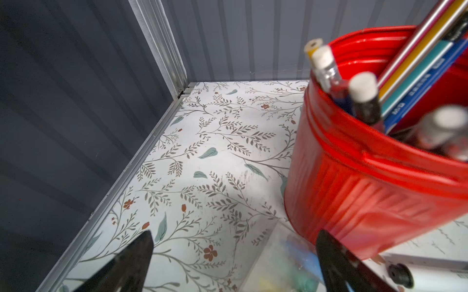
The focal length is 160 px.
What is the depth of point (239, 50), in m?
0.39
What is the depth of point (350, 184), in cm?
8.3
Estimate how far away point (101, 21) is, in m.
0.28
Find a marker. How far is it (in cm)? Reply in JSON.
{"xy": [363, 88], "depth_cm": 5.3}
